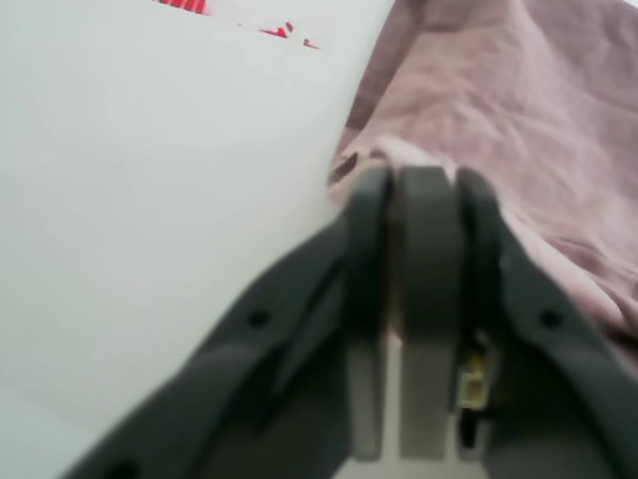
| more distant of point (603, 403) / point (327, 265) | Point (327, 265). |
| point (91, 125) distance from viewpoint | 11in. |
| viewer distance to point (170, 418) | 3in. |
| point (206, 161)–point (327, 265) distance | 7in. |
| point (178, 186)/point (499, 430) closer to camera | Point (499, 430). |
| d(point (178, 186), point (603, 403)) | 9in. |
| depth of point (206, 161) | 11in. |
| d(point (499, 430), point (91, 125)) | 9in. |
